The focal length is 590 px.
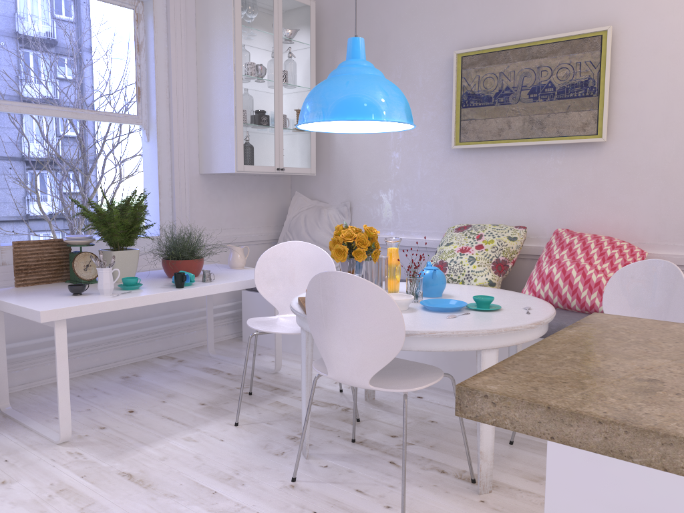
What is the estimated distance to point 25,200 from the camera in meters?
6.52

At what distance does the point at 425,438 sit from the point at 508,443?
0.37 metres

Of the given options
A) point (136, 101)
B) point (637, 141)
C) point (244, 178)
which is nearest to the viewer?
point (637, 141)

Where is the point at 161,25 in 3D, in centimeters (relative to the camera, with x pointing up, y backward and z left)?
(155, -396, 120)

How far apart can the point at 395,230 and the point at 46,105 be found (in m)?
2.41

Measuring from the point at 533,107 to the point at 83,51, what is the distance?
2784 mm

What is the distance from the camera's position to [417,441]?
8.71 feet

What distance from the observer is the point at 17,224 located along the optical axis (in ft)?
21.2

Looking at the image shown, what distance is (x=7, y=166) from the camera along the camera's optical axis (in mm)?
6354

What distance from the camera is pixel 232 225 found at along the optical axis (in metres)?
4.51

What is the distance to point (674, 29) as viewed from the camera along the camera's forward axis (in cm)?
314

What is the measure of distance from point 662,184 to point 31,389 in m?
3.68

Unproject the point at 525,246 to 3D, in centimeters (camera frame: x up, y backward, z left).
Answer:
(6, -373, -115)

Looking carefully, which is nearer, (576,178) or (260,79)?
(576,178)

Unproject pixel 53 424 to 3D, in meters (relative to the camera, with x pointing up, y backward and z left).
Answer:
(-0.80, -2.83, 1.38)

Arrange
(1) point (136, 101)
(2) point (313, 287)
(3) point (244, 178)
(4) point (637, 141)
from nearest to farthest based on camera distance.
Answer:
1. (2) point (313, 287)
2. (4) point (637, 141)
3. (1) point (136, 101)
4. (3) point (244, 178)

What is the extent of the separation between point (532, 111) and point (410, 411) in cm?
193

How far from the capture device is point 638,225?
131 inches

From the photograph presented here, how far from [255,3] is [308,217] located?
159 cm

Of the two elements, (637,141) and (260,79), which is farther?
(260,79)

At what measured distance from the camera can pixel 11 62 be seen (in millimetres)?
3356

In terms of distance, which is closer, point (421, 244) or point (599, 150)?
point (599, 150)

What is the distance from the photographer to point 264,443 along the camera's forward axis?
262 centimetres
